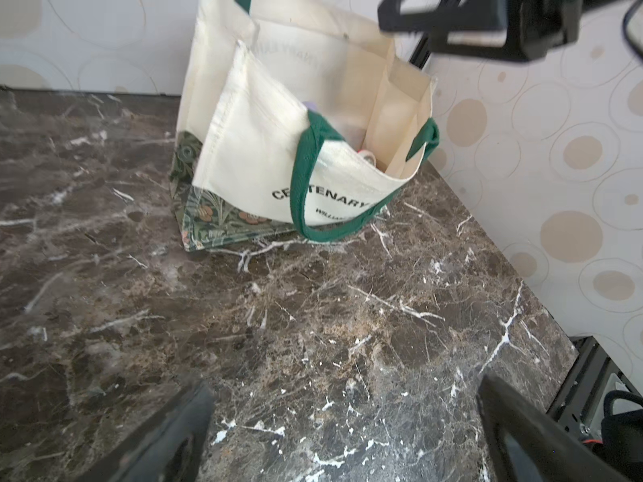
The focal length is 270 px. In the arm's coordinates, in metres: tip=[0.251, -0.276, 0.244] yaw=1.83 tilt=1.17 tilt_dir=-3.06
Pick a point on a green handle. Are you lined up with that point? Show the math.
Green handle: pixel (320, 133)
Going straight down, the gripper lands at: (252, 440)
Offset right in the image ≈ -0.013 m, after correcting for the viewing angle (in raw pixels, the point is right of the landing spot)
Offset up in the image ≈ 0.169 m
Image right, in the arm's axes = (cos(yaw), sin(yaw)) = (cos(1.83), sin(1.83)) = (-0.256, 0.967)
Image up, in the arm's axes = (-sin(yaw), cos(yaw)) = (-0.967, -0.256)
Move = offset right × image right + offset up × image up = -0.013 × (-0.256, 0.967) + 0.169 × (-0.967, -0.256) = (-0.160, -0.056) m
Goal = tip + move = (0.251, -0.276) + (-0.160, -0.056) = (0.091, -0.332) m
Distance to move = √((-0.160)² + (-0.056)²) = 0.170 m
Lined up (within 0.02 m)? 0.170 ≥ 0.02, so no
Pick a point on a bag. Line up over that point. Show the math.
Bag: pixel (263, 151)
Going straight down, the gripper lands at: (252, 440)
Offset right in the image ≈ -0.051 m, after correcting for the viewing angle (in raw pixels, the point is right of the landing spot)
Offset up in the image ≈ 0.185 m
Image right, in the arm's axes = (cos(yaw), sin(yaw)) = (cos(1.83), sin(1.83)) = (-0.256, 0.967)
Image up, in the arm's axes = (-sin(yaw), cos(yaw)) = (-0.967, -0.256)
Move = offset right × image right + offset up × image up = -0.051 × (-0.256, 0.967) + 0.185 × (-0.967, -0.256) = (-0.166, -0.097) m
Goal = tip + move = (0.251, -0.276) + (-0.166, -0.097) = (0.085, -0.373) m
Distance to move = √((-0.166)² + (-0.097)²) = 0.192 m
Lined up before moving (within 0.02 m)? 0.192 ≥ 0.02, so no
